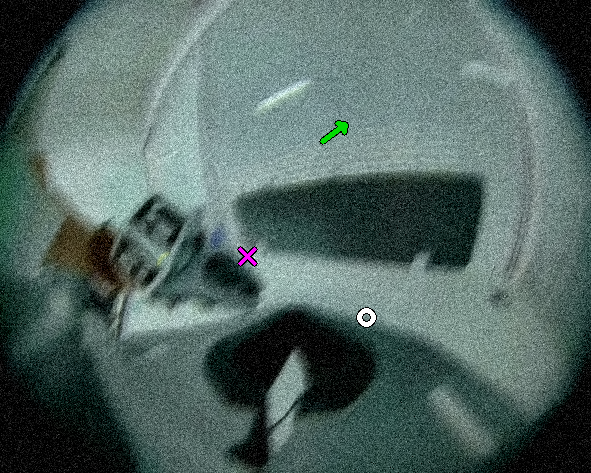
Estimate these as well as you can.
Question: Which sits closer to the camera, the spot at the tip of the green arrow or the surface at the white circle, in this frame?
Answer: the surface at the white circle

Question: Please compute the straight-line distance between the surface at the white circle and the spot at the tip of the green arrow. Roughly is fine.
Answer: 46 cm

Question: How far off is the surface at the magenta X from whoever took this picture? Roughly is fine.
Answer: 59 cm

